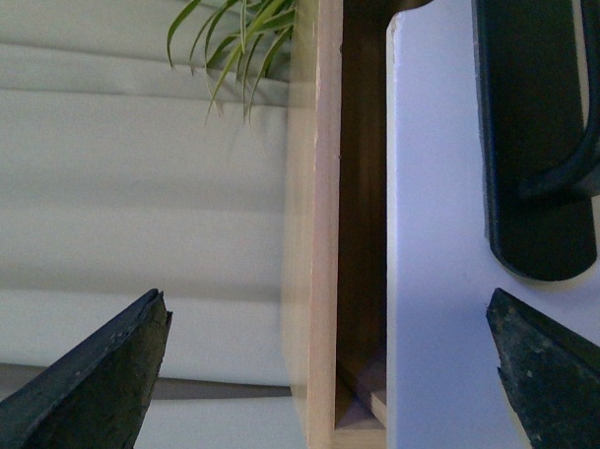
> Alignment to the drawer at pixel <433, 238>, two components please: lateral and vertical. [cm]
3 centimetres to the right and 1 centimetre up in the end effector's frame.
